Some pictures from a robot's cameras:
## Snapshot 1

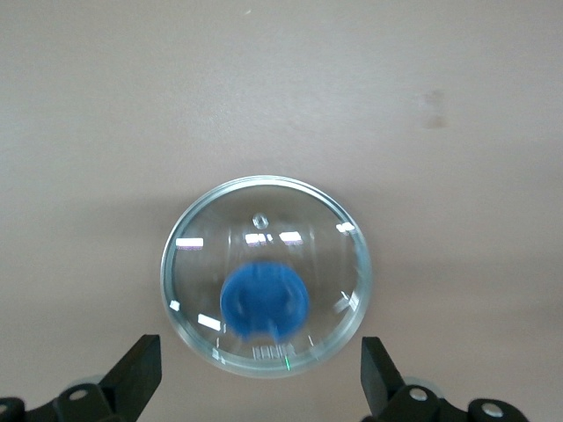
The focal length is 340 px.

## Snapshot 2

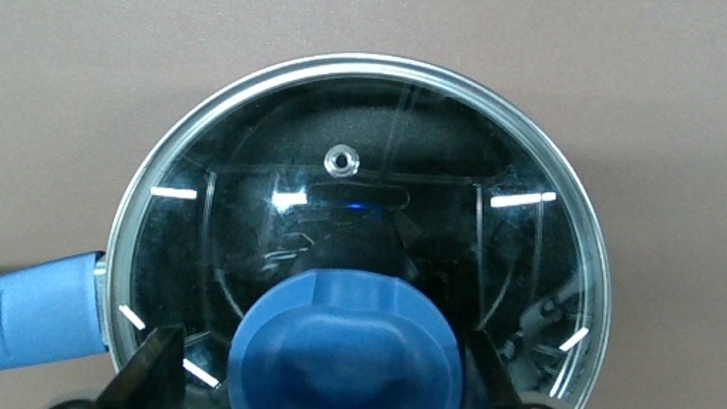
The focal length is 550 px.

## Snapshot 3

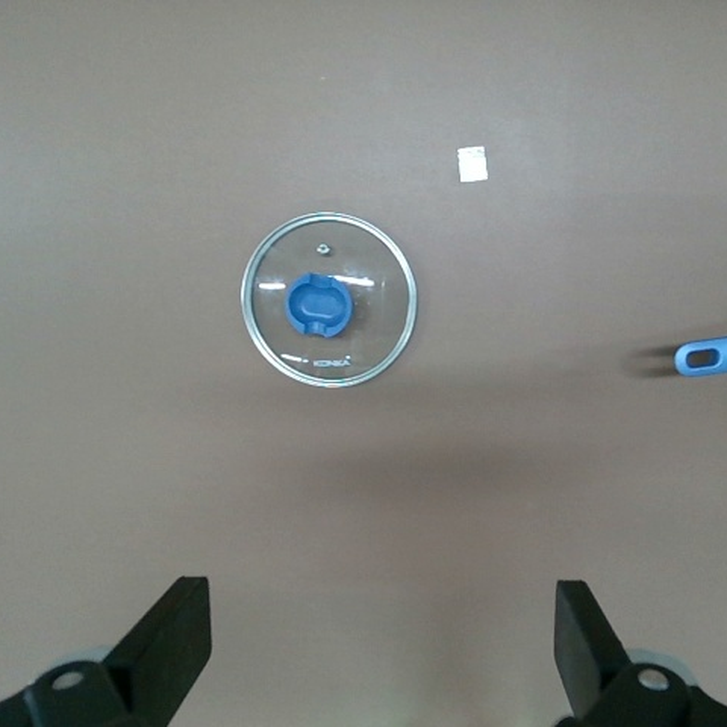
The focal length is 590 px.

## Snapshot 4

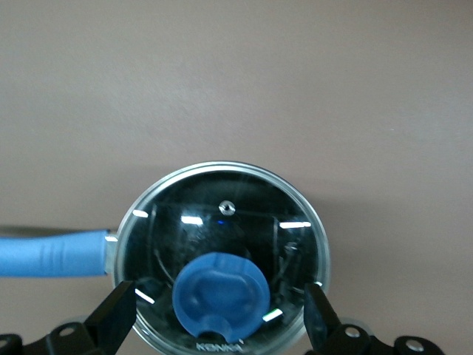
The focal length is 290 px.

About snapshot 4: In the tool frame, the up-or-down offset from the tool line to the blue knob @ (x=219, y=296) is 12 millimeters down.
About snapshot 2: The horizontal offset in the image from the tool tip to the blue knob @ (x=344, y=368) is 8 millimeters to the right.
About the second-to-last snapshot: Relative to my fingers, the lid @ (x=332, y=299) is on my left.
